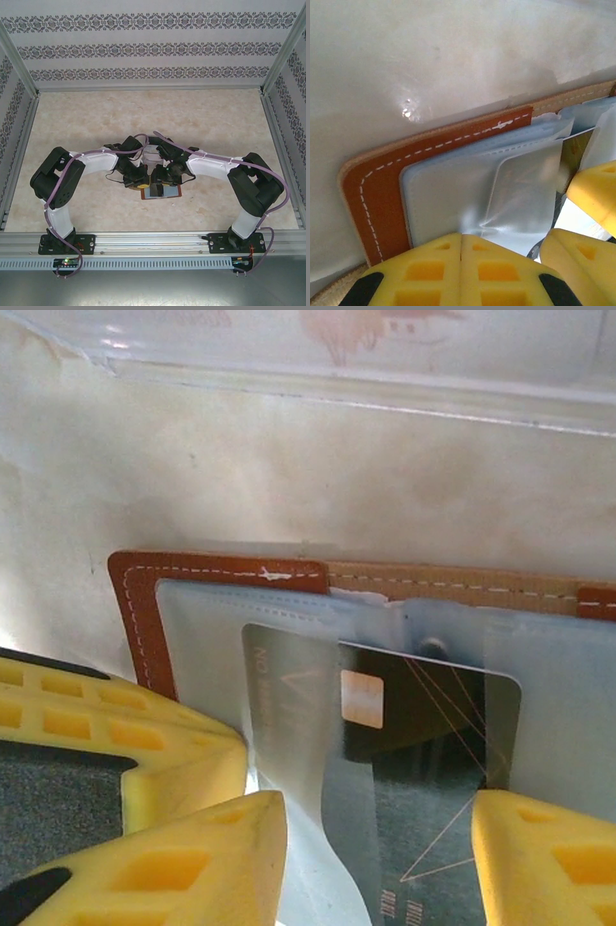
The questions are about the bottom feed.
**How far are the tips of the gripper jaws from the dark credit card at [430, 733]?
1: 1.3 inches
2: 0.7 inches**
2

